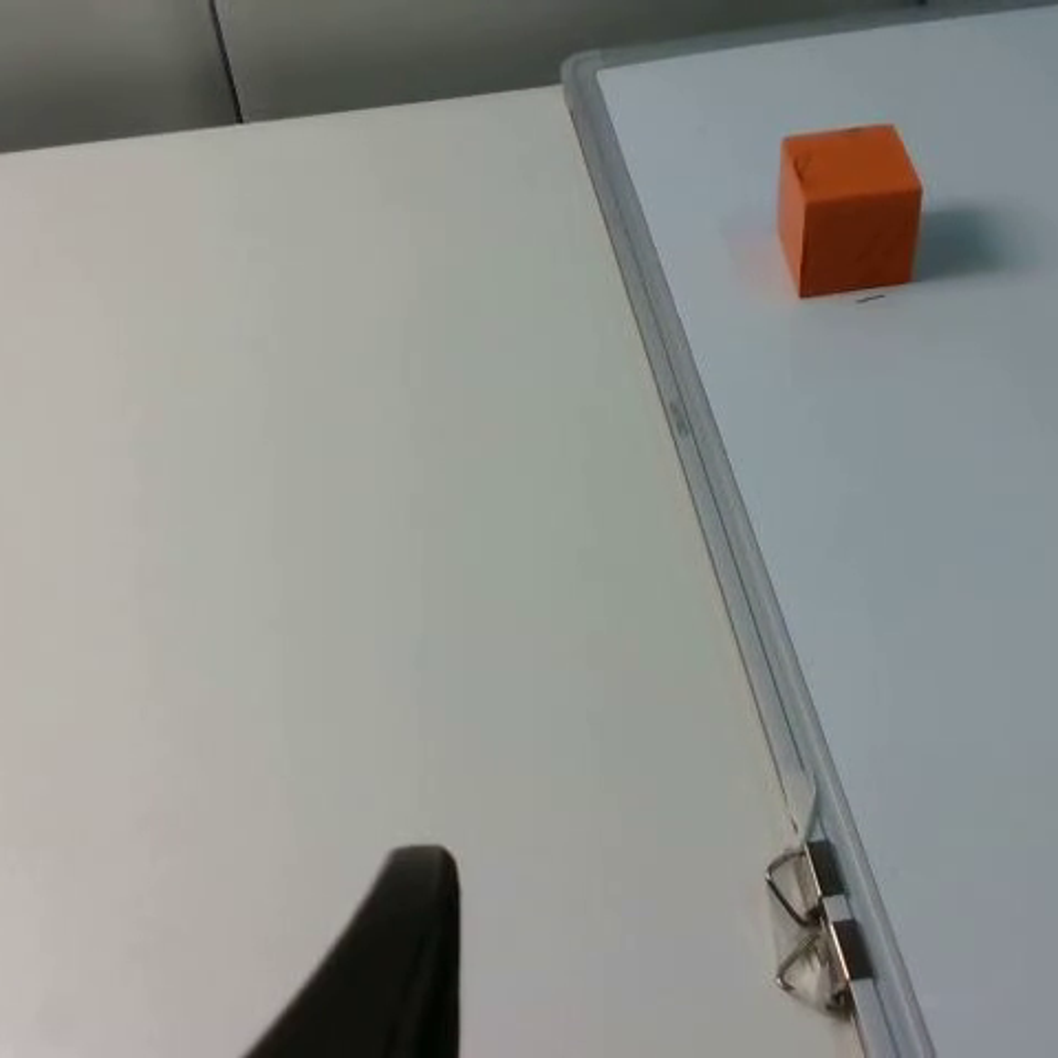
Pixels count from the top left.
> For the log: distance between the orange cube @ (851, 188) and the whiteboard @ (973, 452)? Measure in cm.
roughly 12.3 centimetres
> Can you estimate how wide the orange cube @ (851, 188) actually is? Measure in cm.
I'd put it at 6.0 centimetres.
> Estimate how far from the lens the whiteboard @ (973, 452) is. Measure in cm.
About 53.5 centimetres from the camera.
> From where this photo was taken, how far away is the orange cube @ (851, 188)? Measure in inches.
The depth is 22.3 inches.
